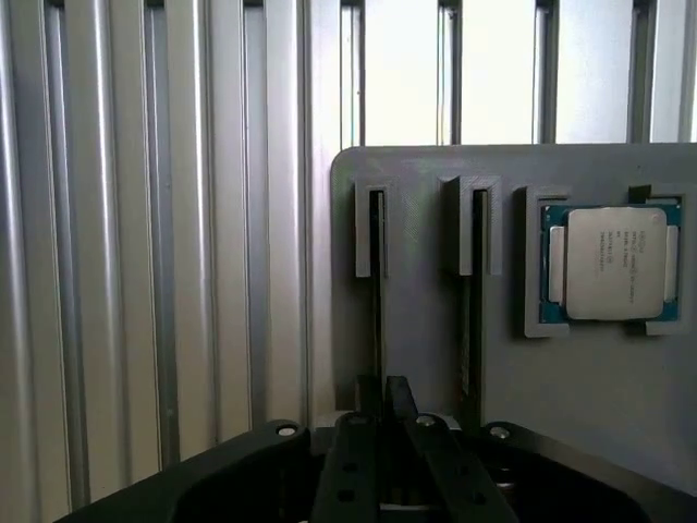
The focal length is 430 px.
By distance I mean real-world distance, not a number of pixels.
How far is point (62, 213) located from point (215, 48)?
0.095 metres

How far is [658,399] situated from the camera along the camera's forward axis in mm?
176

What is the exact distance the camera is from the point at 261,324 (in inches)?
7.20

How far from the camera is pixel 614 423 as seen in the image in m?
0.177

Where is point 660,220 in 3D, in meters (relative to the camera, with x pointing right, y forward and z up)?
(0.116, 0.157, 0.017)

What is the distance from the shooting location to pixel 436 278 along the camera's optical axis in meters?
0.173

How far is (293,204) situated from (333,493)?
4.90 inches

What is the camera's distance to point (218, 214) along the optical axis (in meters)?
0.180

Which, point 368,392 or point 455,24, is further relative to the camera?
point 455,24

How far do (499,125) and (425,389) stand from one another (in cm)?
11.3

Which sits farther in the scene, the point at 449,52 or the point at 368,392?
the point at 449,52

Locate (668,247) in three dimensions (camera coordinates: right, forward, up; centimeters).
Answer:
(12.0, 15.9, 0.7)

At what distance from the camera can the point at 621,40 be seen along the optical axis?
17.5cm

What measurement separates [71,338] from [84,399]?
0.089ft

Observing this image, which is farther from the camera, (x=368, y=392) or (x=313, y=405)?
(x=313, y=405)

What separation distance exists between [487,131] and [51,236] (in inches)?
7.42

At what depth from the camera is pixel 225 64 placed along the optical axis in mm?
177

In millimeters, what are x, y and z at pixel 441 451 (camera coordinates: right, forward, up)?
(20, 91, -40)

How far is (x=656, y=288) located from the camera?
0.522ft

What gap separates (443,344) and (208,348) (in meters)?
0.099

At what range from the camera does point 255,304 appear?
18.2cm
